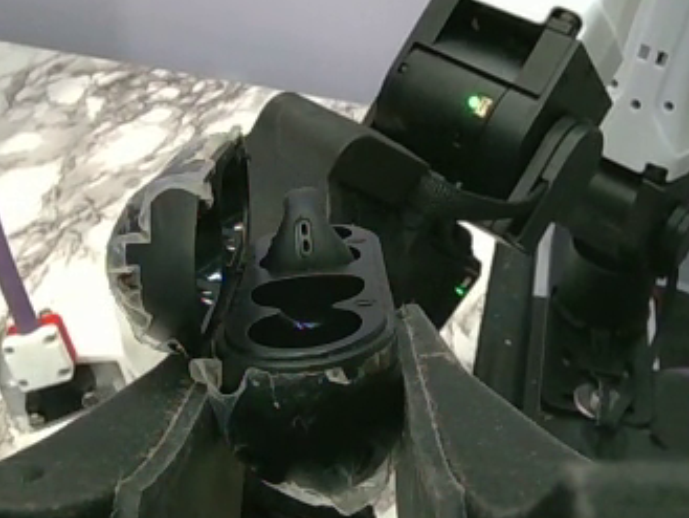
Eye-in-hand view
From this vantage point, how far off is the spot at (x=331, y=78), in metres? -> Its depth is about 0.864 m.
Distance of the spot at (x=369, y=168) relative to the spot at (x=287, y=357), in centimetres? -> Looks like 14.2 cm.
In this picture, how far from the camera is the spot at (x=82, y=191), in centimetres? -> 67.5 cm, roughly.
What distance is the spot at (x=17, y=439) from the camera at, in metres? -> Roughly 0.483 m.
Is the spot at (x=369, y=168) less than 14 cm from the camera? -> no
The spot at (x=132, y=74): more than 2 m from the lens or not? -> no
